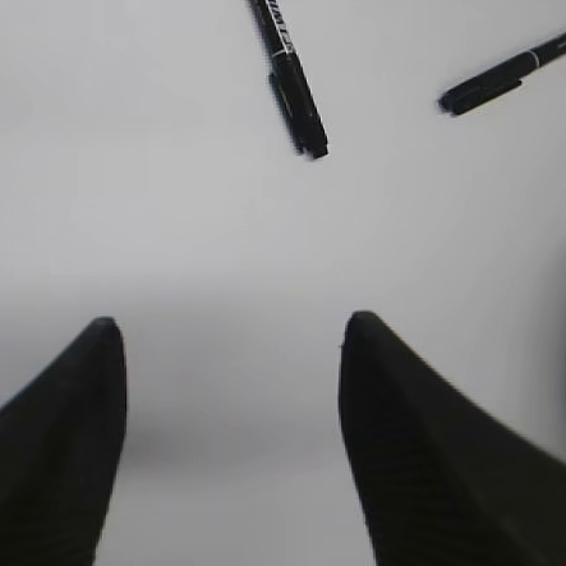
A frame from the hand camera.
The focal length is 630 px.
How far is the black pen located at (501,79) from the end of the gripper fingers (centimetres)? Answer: roughly 23.5 cm
